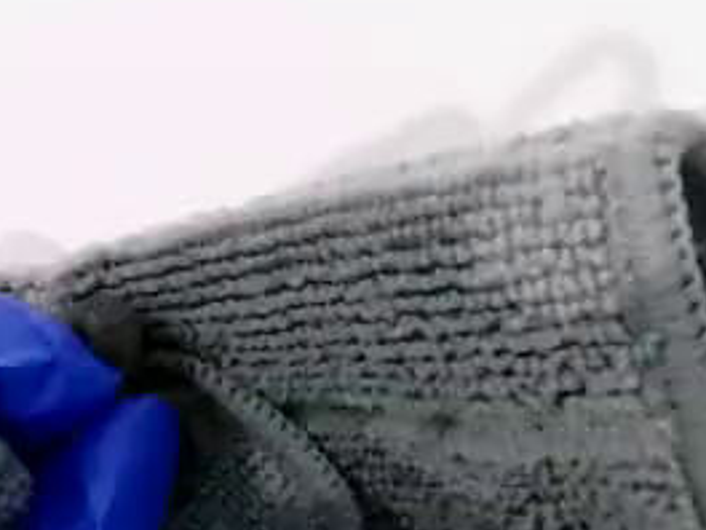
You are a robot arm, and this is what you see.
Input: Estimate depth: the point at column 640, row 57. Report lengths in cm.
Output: Around 12 centimeters.
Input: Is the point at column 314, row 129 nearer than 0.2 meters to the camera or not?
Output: yes
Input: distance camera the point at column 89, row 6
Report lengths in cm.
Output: Maybe 14 centimeters.
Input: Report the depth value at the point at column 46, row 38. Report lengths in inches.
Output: Somewhere near 6 inches.
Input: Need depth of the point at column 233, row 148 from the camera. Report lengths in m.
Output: About 0.14 meters.
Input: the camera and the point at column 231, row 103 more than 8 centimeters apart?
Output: yes
